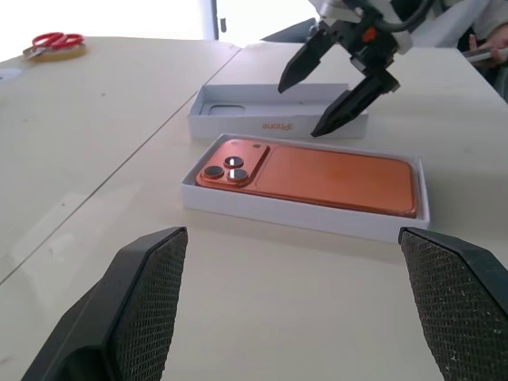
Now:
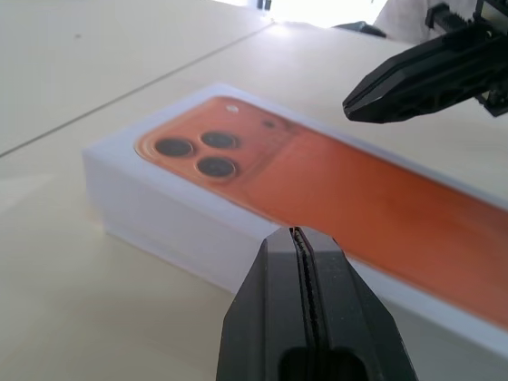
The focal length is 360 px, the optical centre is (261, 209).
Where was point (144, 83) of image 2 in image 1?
[165, 119]
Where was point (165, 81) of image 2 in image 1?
[178, 115]
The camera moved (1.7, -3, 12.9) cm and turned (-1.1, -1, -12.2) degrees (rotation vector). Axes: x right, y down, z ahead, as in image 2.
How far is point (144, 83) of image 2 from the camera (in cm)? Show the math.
Same point in image 1: (165, 119)
Lens distortion: small
Without the rotation = (165, 119) rotated by (1.1, 1, 12.2) degrees = (193, 94)
Parallax in x = 193 − 144 = 49 px
Pixels from centre = 193 − 261 = -68 px
Depth = (focal length × move right − pixels from centre × move ahead) / parallax = (360 × 1.7 − (-68) × 12.9) / 49 = (612 − (-877.2)) / 49 = 1489.2 / 49 = 30.4 cm
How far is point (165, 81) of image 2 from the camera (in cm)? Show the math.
Same point in image 1: (178, 115)
Lens distortion: small
Without the rotation = (178, 115) rotated by (1.1, 1, 12.2) degrees = (207, 93)
Parallax in x = 207 − 165 = 42 px
Pixels from centre = 207 − 261 = -54 px
Depth = (focal length × move right − pixels from centre × move ahead) / parallax = (360 × 1.7 − (-54) × 12.9) / 42 = (612 − (-696.6)) / 42 = 1308.6 / 42 = 31.2 cm
